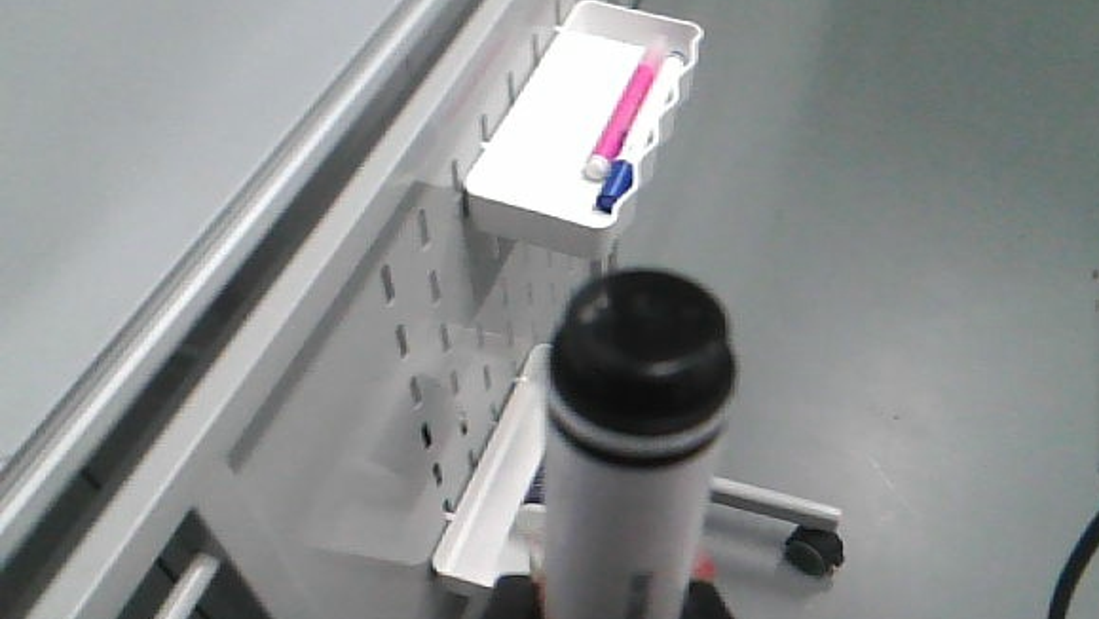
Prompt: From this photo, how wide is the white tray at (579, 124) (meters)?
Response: 0.092 m

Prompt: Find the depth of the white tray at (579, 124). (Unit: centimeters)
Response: 56.3 cm

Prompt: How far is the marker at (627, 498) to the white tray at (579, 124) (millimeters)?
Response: 515 mm

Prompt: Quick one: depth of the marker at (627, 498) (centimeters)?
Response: 7.5 cm

